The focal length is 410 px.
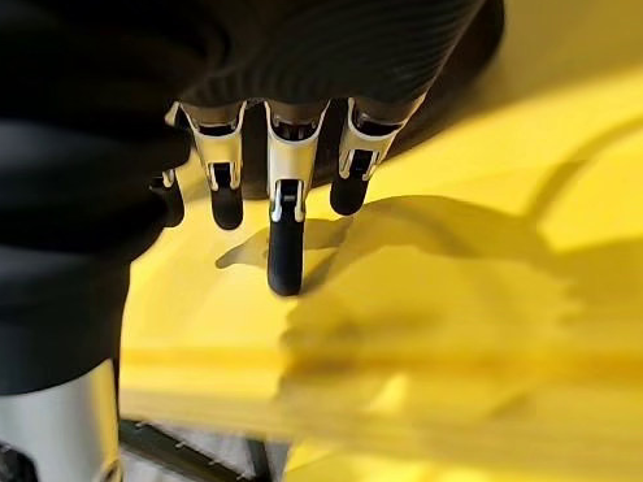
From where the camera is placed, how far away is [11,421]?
0.060 meters

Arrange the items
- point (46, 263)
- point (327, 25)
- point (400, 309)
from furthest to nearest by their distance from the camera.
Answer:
point (400, 309)
point (327, 25)
point (46, 263)

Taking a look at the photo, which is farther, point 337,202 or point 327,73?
point 337,202

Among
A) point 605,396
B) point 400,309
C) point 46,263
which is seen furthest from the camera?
point 400,309

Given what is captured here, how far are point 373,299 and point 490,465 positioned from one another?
0.066 metres

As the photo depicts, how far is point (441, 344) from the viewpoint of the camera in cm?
13.9

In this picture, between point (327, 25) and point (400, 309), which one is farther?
point (400, 309)

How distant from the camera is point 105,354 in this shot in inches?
2.56

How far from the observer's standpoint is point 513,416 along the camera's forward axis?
0.394 ft

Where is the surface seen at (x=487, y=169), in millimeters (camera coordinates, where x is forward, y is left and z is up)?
(196, -72, 30)

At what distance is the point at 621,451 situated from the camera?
11.2 centimetres

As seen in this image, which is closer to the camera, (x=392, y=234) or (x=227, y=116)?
(x=227, y=116)

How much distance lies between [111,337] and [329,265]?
0.128 metres

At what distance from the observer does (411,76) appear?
9.1 cm

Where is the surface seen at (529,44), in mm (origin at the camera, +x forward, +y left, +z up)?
(224, -98, 93)

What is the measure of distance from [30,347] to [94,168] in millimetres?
30

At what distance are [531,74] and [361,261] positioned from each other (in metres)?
0.121

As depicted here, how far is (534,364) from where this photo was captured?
0.126 metres

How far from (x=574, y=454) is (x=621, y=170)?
10.2 centimetres

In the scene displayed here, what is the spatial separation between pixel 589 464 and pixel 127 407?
7.98 inches

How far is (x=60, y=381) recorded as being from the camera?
0.060 metres

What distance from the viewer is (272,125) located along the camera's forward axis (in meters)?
0.137

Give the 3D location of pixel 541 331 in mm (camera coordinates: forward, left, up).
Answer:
(132, -65, -28)
